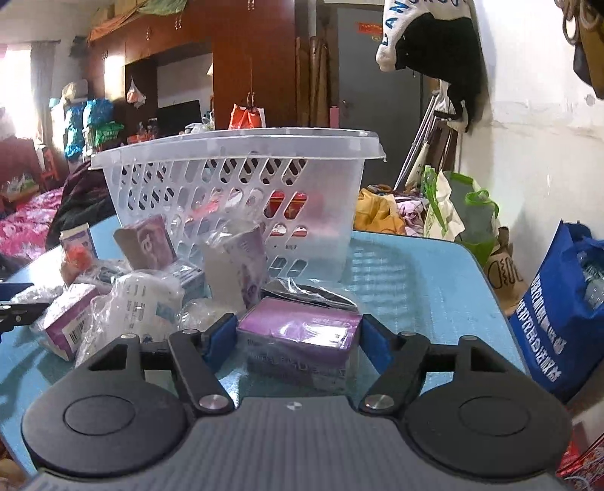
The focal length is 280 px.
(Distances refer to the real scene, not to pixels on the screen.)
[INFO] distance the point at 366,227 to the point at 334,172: 0.8 m.
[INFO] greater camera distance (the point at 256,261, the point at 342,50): The point at 342,50.
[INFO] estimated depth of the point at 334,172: 0.2 m.
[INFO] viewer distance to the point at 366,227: 1.0 m.
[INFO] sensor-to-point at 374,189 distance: 1.6 m.
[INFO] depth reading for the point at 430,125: 1.5 m.
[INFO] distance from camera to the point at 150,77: 2.6 m.
